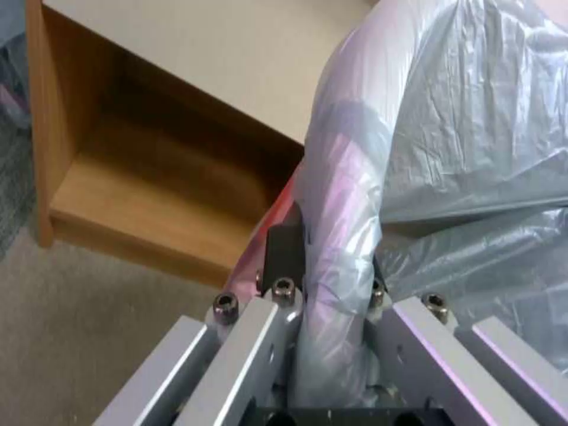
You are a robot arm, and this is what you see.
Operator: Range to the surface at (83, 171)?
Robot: approximately 42.3 centimetres
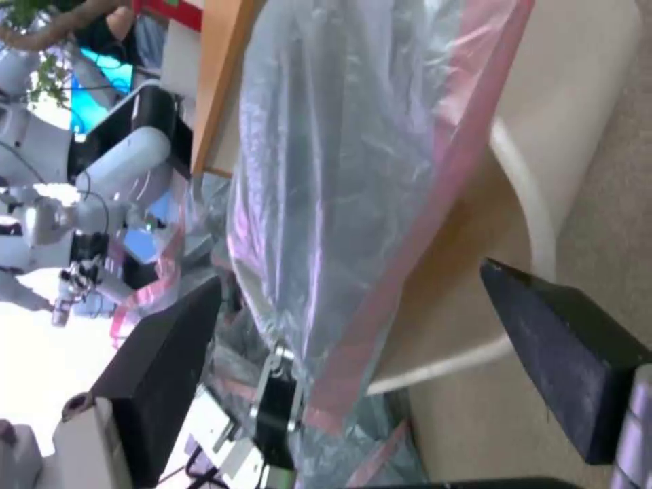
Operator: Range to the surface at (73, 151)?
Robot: approximately 141.6 centimetres
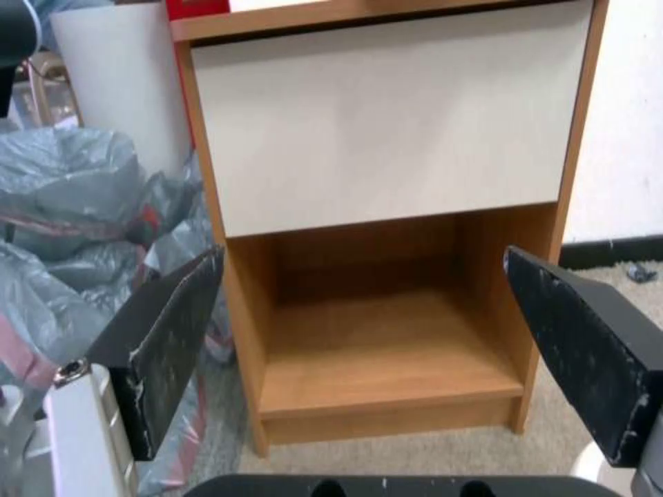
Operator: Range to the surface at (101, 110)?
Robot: approximately 86.0 centimetres
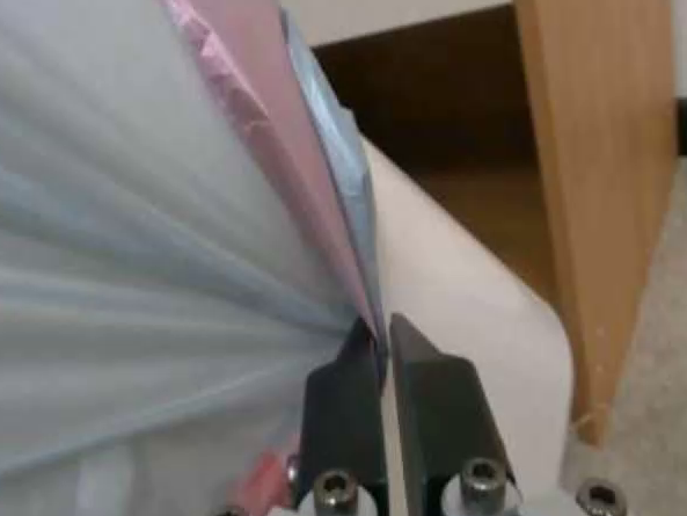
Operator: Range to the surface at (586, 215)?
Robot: approximately 42.7 centimetres
